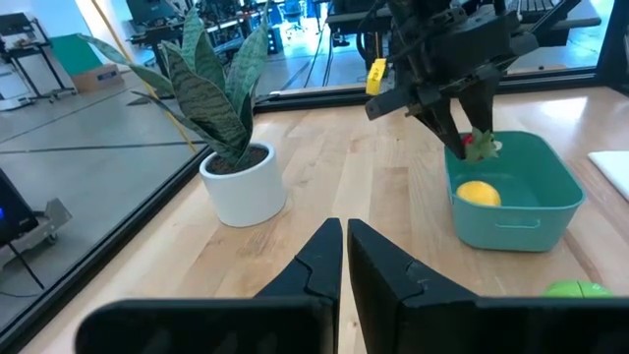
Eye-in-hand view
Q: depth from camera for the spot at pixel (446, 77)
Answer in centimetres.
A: 31.4 cm
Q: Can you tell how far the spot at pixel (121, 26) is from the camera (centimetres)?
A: 401.2 cm
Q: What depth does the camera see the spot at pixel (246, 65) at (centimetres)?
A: 35.3 cm
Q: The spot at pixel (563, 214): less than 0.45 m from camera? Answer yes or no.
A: yes
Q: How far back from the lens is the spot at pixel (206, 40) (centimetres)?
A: 30.7 cm
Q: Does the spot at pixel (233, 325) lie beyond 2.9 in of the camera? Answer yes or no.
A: no
